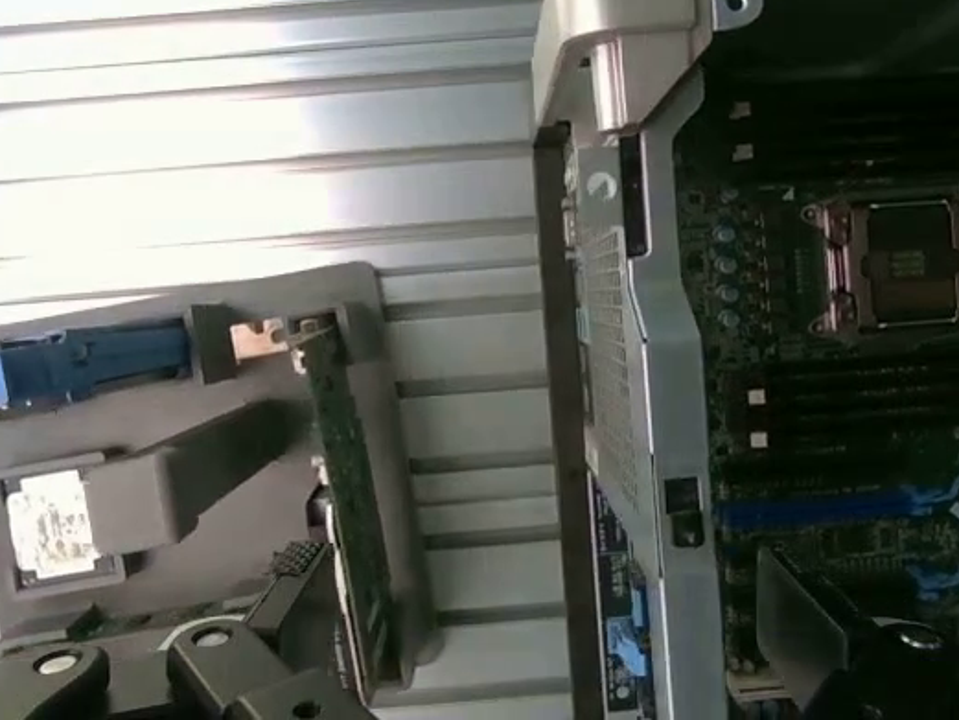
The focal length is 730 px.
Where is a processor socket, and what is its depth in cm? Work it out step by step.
Position in the image: (912, 255)
Edge pixels: (897, 195), (911, 327)
Span in pixels = √((911 - 897)² + (327 - 195)²) = 133 px
True span ≈ 6.5 cm
Depth = focal length × true span / span in pixels = 730 × 6.5 / 133 = 35.7 cm
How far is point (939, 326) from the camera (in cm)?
35.5
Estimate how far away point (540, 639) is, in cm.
37.2
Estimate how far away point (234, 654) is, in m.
0.084
